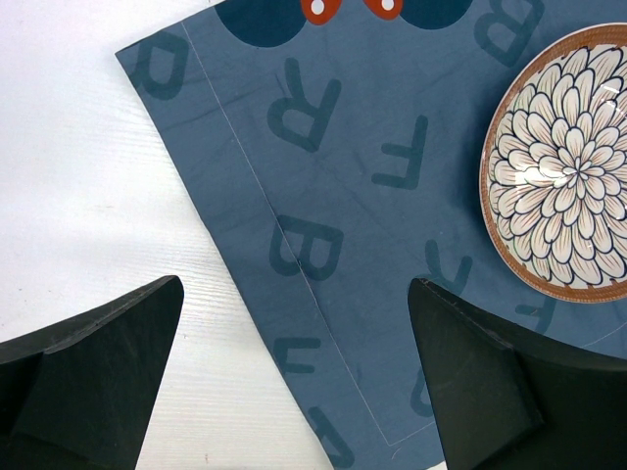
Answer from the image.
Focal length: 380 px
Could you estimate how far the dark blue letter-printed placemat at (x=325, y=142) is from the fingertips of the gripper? 6.5 inches
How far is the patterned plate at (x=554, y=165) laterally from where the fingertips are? Right by 7.9 inches
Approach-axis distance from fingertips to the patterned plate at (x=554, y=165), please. 6.3 inches
